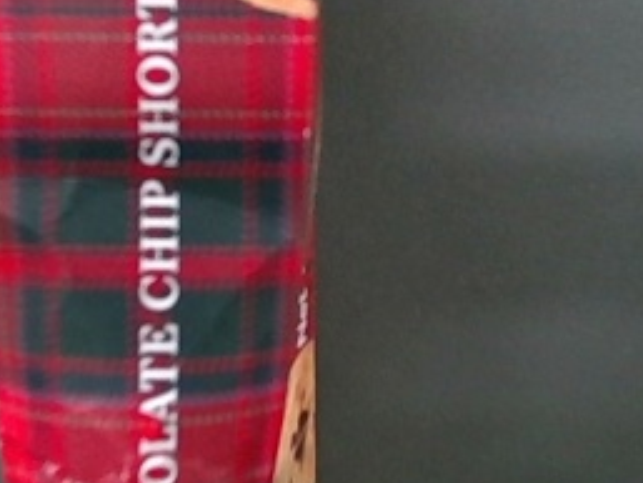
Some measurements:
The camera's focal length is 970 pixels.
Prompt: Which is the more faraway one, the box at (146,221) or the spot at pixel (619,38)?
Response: the spot at pixel (619,38)

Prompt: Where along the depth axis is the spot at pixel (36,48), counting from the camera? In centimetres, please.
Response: 10.0 cm

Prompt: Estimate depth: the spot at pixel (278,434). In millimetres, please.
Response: 122 mm

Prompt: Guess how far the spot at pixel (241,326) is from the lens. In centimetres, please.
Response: 11.3 cm

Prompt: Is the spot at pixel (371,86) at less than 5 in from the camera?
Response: no

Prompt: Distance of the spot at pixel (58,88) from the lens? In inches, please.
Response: 4.0 in

